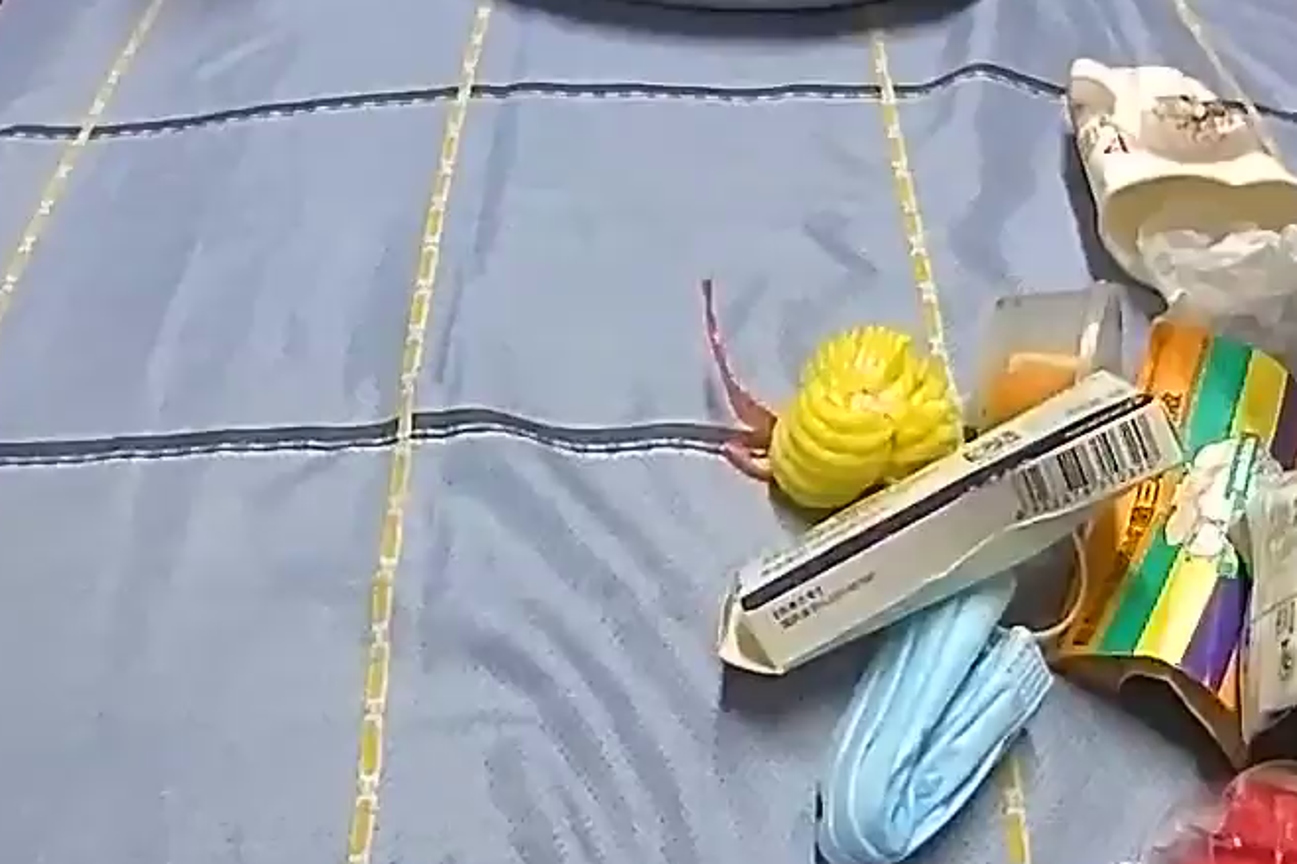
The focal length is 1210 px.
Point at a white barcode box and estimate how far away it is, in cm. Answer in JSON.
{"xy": [965, 520], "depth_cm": 24.9}
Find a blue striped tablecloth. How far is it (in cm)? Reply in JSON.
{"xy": [178, 668], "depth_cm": 30.6}
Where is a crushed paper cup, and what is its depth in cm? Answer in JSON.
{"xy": [1181, 156], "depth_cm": 34.8}
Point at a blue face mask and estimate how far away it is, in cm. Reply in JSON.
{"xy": [935, 746], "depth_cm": 25.0}
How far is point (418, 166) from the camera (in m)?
0.409
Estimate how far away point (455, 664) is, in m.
0.300
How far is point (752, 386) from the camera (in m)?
0.341
